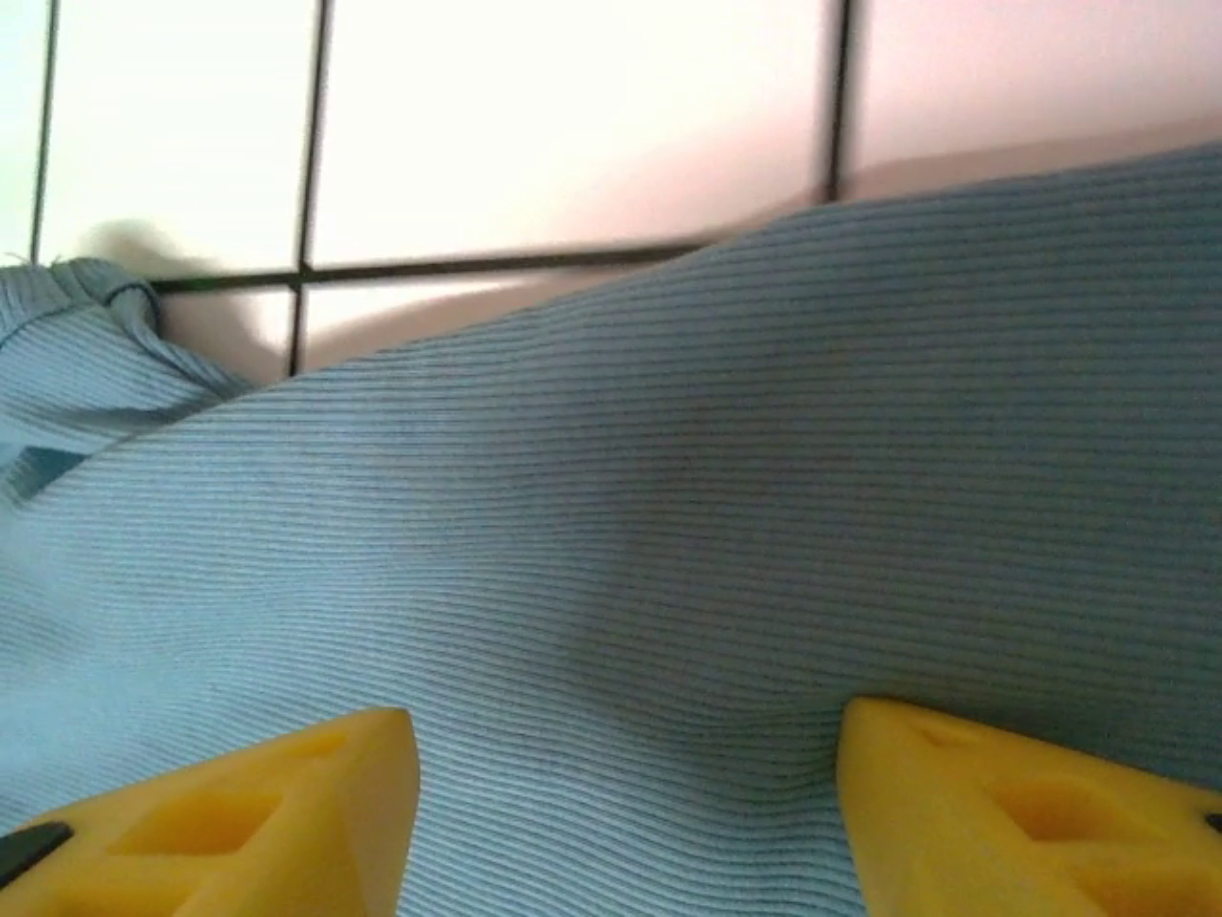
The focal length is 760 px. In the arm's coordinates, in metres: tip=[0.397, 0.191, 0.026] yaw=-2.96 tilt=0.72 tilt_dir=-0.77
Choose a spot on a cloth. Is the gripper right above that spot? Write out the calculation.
Cloth: at (892, 447)
Where the gripper would land: (658, 728)
Error right in the image: about 0.032 m
Error up in the image: about 0.036 m
Image right, in the arm's axes = (cos(yaw), sin(yaw)) = (cos(-2.96), sin(-2.96)) = (-0.984, -0.181)
Image up, in the arm's axes = (-sin(yaw), cos(yaw)) = (0.181, -0.984)
Move = error right * image right + error up * image up = 0.032 * (-0.984, -0.181) + 0.036 * (0.181, -0.984) = (-0.025, -0.041) m
Goal = tip + move = (0.397, 0.191) + (-0.025, -0.041) = (0.372, 0.150) m
Distance to move = sqrt((-0.025)^2 + (-0.041)^2) = 0.048 m
Lined up (within 0.02 m)? 0.048 >= 0.02, so no
